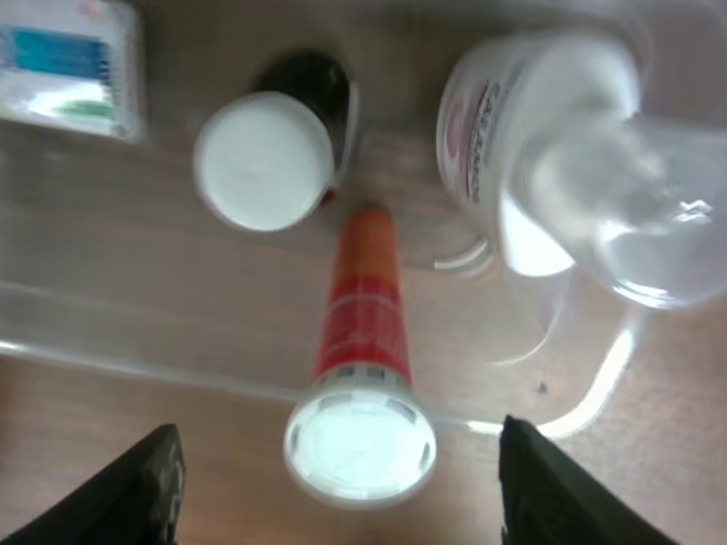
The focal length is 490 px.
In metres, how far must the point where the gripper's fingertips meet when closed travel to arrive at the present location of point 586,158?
0.08

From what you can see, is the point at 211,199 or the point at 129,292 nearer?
the point at 211,199

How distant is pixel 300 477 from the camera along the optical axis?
118 mm

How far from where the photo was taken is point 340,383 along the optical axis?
0.11 metres

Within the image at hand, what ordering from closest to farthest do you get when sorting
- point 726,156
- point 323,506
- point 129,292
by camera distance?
point 726,156 → point 129,292 → point 323,506

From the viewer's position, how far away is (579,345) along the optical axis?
0.26 meters

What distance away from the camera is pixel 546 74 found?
0.12 m

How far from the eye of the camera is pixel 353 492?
0.12 metres

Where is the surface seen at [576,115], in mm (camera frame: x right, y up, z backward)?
(47, 35, -113)

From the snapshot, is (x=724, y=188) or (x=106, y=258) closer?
(x=724, y=188)

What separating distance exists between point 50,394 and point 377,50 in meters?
0.27

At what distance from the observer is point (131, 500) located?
69 millimetres

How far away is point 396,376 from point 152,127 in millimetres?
174

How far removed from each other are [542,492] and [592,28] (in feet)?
0.64

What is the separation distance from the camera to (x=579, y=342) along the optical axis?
264 millimetres

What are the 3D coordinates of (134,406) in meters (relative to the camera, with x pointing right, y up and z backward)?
(-0.138, -0.081, -0.285)

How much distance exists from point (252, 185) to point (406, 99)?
12.6 centimetres

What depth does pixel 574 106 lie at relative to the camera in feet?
0.38

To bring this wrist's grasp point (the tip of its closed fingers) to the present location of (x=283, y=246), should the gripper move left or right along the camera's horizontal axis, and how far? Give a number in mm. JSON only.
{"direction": "left", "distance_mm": 32}

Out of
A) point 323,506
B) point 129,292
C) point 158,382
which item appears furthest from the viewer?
point 323,506

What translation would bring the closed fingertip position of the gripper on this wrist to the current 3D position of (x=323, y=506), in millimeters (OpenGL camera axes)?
(-18, -116, -220)

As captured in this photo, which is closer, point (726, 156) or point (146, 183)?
point (726, 156)

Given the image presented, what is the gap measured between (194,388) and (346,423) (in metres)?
0.20

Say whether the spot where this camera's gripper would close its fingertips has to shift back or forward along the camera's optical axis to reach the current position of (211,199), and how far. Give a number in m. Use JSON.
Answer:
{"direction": "forward", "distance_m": 0.018}

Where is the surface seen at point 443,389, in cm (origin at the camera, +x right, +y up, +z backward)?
(4.3, -6.5, -27.6)

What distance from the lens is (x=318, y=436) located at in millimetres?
114

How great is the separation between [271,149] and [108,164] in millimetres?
159
